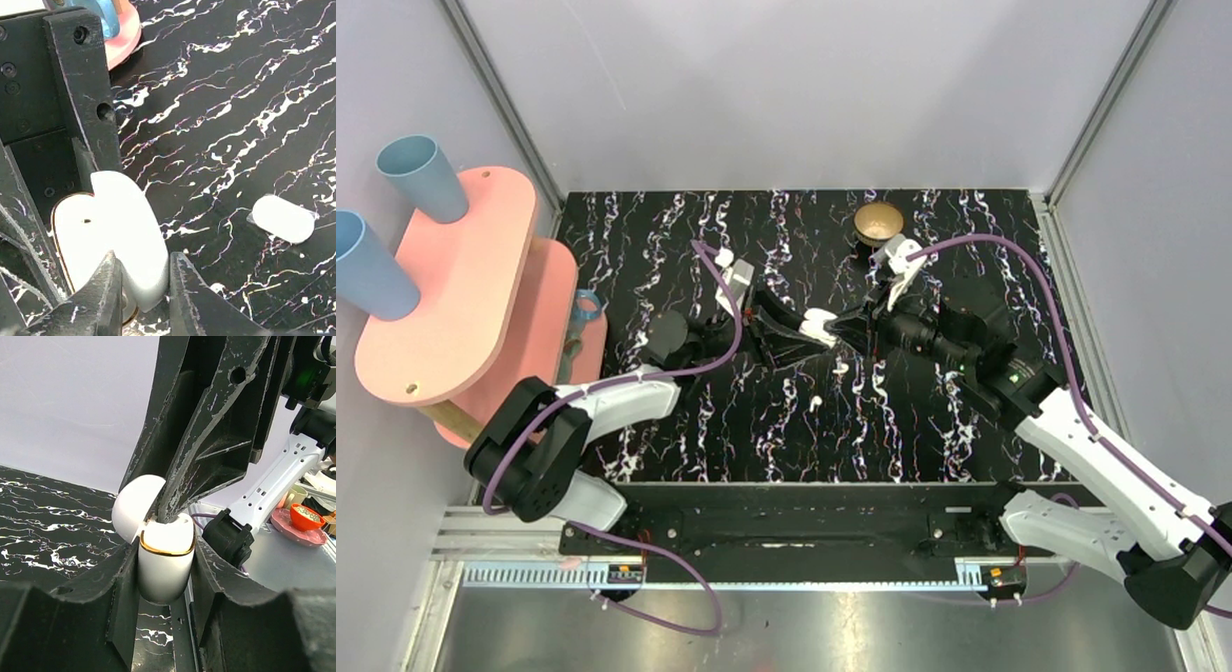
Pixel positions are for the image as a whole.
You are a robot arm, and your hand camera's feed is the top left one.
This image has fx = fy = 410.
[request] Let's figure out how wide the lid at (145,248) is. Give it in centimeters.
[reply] approx. 1.8 cm
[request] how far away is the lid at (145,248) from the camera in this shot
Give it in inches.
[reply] approx. 5.3 in
